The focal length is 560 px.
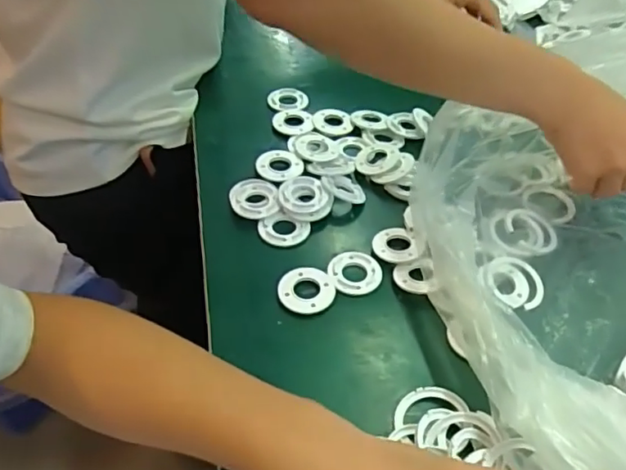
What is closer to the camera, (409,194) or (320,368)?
(320,368)

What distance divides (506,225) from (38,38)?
1.551ft

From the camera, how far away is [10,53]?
1.919ft

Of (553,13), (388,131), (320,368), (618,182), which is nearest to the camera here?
(320,368)

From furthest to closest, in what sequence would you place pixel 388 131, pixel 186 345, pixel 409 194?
1. pixel 388 131
2. pixel 409 194
3. pixel 186 345

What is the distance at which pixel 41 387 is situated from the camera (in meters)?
0.36

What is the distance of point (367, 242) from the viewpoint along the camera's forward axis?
492 millimetres

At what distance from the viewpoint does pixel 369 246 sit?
19.31 inches

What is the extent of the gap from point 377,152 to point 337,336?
0.710 feet

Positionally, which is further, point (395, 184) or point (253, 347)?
point (395, 184)

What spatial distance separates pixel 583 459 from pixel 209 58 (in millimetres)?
512

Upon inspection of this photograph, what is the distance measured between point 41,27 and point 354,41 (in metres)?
0.32

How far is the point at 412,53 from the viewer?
408mm

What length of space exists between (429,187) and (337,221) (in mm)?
92

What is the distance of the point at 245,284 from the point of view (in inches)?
17.77

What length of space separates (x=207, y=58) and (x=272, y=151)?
135 millimetres

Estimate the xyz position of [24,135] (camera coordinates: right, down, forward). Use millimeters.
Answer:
(-293, -101, 594)

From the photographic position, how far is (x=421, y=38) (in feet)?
1.30

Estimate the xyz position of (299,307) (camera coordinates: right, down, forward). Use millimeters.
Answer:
(-11, 56, 436)

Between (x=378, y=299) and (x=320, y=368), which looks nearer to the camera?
(x=320, y=368)

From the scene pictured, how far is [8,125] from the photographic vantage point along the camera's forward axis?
60.4 cm

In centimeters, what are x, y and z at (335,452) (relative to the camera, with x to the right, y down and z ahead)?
(1.1, 10.6, 27.4)

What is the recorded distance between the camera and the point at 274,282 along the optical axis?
45.0 cm
